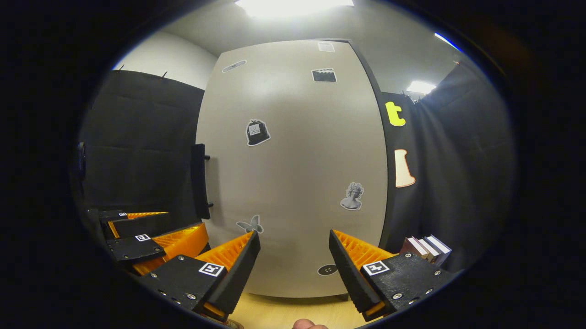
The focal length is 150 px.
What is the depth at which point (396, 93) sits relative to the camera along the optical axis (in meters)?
1.000

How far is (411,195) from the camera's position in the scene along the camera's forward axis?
0.684 meters

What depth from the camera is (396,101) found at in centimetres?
94.9

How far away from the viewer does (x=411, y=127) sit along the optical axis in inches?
32.77

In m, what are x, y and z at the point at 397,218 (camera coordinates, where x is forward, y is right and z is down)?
(0.673, 0.629, 0.346)

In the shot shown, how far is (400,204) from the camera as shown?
695 mm

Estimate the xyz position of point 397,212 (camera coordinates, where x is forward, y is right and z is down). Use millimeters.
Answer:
(684, 629, 308)

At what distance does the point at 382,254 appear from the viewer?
3.07 inches

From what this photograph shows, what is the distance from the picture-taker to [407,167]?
0.756m

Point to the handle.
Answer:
(199, 180)

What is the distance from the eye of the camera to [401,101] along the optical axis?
3.056ft
